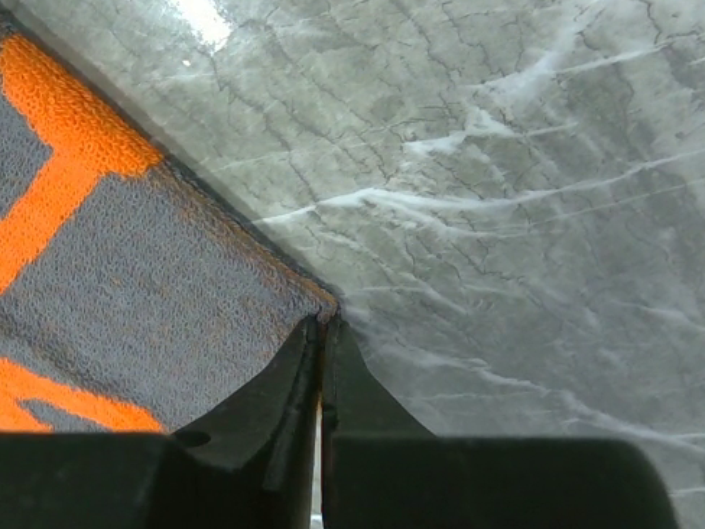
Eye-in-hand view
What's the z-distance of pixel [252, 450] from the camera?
0.067 m.

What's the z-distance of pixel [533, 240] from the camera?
0.130 m.

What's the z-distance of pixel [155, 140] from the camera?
0.133 m.

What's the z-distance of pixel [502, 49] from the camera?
0.112 m.

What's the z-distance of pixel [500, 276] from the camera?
0.136 m.

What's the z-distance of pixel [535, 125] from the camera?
0.118 m.

